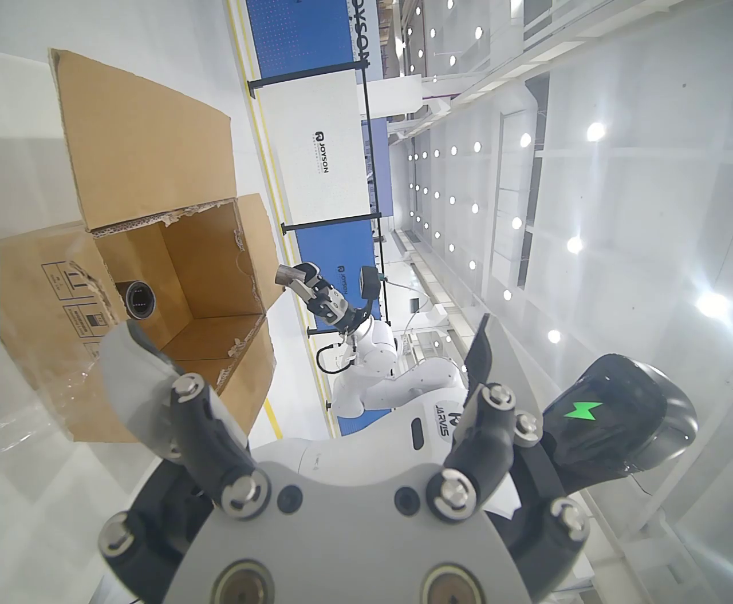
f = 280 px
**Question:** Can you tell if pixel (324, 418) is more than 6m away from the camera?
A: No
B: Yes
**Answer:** A

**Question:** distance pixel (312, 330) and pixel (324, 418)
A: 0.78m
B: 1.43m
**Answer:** B

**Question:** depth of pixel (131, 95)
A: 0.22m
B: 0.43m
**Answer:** A

